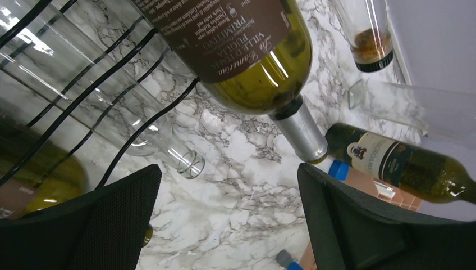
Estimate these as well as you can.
If the labelled bottle near (39, 188) stays put and the wine bottle near (425, 172) is nudged so they separate, which way is the wine bottle near (425, 172) nudged, left or right, as the camera sees it? -> Right.
Which way could the wine bottle near (425, 172) slide in the image and risk hitting the labelled bottle near (39, 188), left or right? -> Left.
